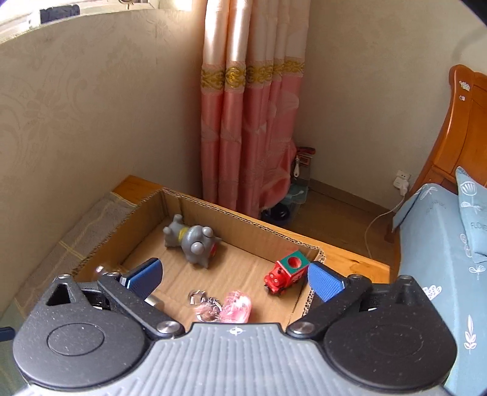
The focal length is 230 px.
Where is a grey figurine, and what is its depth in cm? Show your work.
Position in the image: (197, 241)
Endpoints: (165, 227), (215, 252)
Span in the image = √((215 − 165)² + (252 − 227)²) = 56 px
True span ≈ 7.7 cm
Distance = focal length × true span / span in the image = 230 × 7.7 / 56 = 31.6 cm
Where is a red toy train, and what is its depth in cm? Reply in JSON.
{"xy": [288, 270], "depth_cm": 26.0}
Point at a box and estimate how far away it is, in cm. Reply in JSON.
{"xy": [249, 250], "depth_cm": 33.0}
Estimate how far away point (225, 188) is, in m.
0.706
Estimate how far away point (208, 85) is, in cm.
48.2
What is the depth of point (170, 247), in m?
0.328
